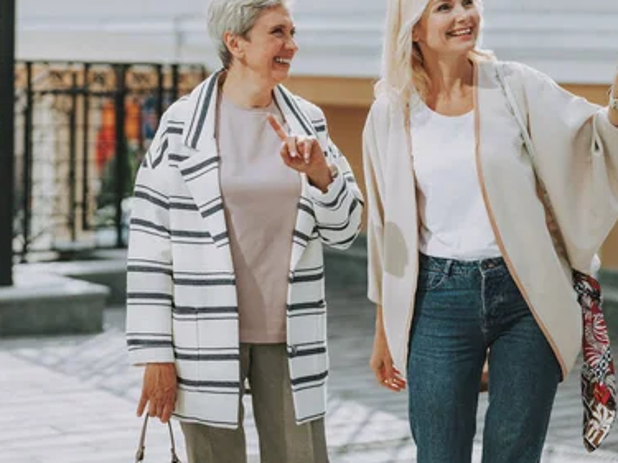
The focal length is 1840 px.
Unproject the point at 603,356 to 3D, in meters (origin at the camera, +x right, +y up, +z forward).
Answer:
(0.81, -0.34, 5.03)

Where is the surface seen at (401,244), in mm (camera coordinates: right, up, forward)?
(250, -36, 4987)

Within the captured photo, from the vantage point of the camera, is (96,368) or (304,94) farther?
(304,94)

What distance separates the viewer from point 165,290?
16.7 feet

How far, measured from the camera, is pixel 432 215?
4.98 meters

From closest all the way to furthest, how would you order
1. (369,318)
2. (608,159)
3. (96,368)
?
(608,159)
(96,368)
(369,318)

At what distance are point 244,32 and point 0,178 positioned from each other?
6.88 metres

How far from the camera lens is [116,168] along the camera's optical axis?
13.9 metres

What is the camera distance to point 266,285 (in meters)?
5.09

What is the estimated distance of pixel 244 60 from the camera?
5107 millimetres

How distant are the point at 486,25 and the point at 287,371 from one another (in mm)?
7014

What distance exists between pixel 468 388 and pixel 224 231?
787 millimetres

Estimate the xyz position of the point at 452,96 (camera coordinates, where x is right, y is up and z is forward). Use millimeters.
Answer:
(396, 374, 5078)

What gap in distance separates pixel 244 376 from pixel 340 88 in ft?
28.0

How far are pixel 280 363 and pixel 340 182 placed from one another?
0.55 metres

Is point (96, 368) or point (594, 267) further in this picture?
point (96, 368)

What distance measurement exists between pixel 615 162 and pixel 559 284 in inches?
14.0

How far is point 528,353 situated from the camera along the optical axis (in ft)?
16.1

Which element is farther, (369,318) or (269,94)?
(369,318)

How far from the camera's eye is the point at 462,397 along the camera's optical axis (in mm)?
4974

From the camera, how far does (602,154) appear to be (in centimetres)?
489

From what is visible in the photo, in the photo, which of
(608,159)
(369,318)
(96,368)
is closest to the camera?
(608,159)

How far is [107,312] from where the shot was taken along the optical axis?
12.9 m
